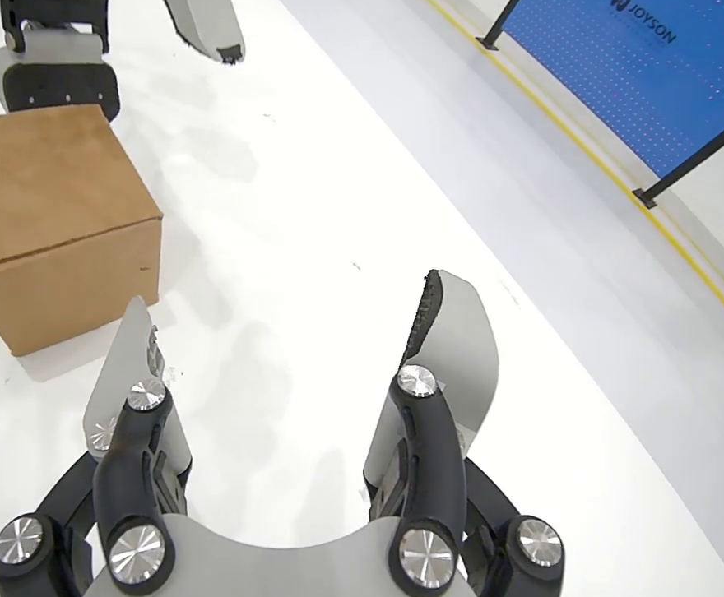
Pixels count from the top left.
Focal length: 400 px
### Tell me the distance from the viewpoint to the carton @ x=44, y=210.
approx. 141 millimeters

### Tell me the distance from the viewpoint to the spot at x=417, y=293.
approx. 325 millimeters

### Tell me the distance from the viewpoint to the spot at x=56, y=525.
approx. 65 millimeters

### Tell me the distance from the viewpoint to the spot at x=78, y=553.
approx. 67 millimeters

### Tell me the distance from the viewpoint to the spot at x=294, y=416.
approx. 232 millimeters

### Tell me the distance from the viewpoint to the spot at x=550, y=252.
approx. 1732 millimeters

